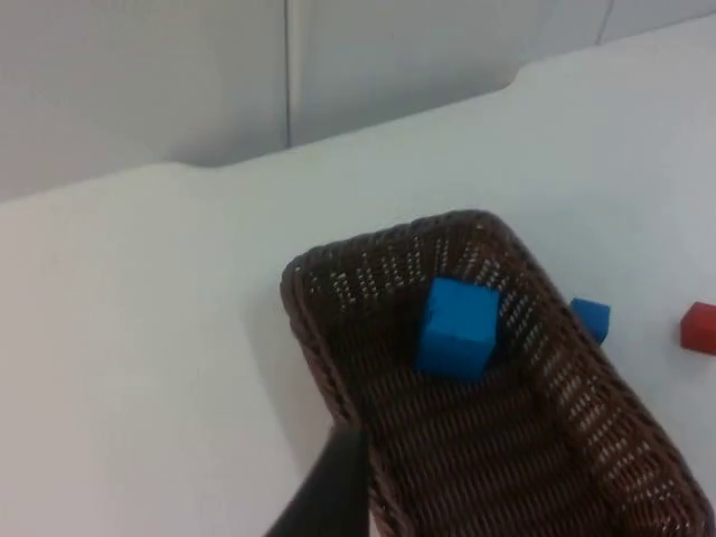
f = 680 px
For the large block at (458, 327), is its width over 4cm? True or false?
true
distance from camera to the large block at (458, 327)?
I'd estimate 480mm.
